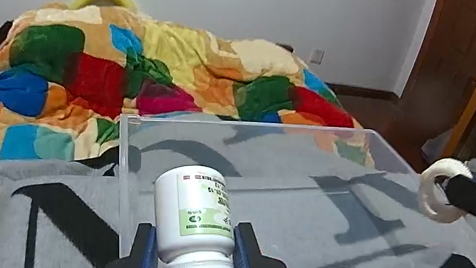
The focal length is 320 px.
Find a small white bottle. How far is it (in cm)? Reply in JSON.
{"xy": [195, 238], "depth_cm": 10.4}
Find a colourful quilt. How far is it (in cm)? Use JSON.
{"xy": [53, 93], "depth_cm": 56.4}
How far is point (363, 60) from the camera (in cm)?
201.3
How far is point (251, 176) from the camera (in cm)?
30.2
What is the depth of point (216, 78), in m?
0.80
